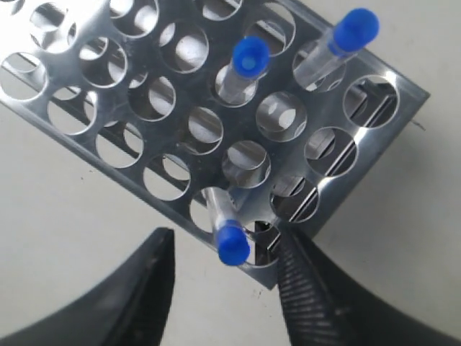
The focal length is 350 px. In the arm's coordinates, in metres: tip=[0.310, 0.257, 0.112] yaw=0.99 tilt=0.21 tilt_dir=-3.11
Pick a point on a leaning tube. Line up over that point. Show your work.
Leaning tube: pixel (225, 217)
Where the gripper would land: (229, 247)
Gap right in the picture ≈ -0.004 m
Gap up in the picture ≈ 0.006 m
Picture right, in the arm's axes = (cos(yaw), sin(yaw)) = (cos(0.99), sin(0.99)) = (0.549, 0.836)
Picture up, in the arm's axes = (-sin(yaw), cos(yaw)) = (-0.836, 0.549)
Move = gap right × picture right + gap up × picture up = -0.004 × (0.549, 0.836) + 0.006 × (-0.836, 0.549) = (-0.007, 0.000) m
New position = tip + move = (0.310, 0.257) + (-0.007, 0.000) = (0.303, 0.257) m
Distance to move = √((-0.007)² + 0.000²) = 0.007 m
Lined up to begin with (within 0.02 m)? 0.007 < 0.02, so yes
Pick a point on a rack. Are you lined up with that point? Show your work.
Rack: pixel (87, 138)
Where the gripper would land: (229, 247)
Gap right in the picture ≈ -0.069 m
Gap up in the picture ≈ 0.032 m
Picture right, in the arm's axes = (cos(yaw), sin(yaw)) = (cos(0.99), sin(0.99)) = (0.549, 0.836)
Picture up, in the arm's axes = (-sin(yaw), cos(yaw)) = (-0.836, 0.549)
Move = gap right × picture right + gap up × picture up = -0.069 × (0.549, 0.836) + 0.032 × (-0.836, 0.549) = (-0.065, -0.040) m
New position = tip + move = (0.310, 0.257) + (-0.065, -0.040) = (0.245, 0.217) m
Distance to move = √((-0.065)² + (-0.040)²) = 0.076 m
Lined up (within 0.02 m)? 0.076 ≥ 0.02, so no
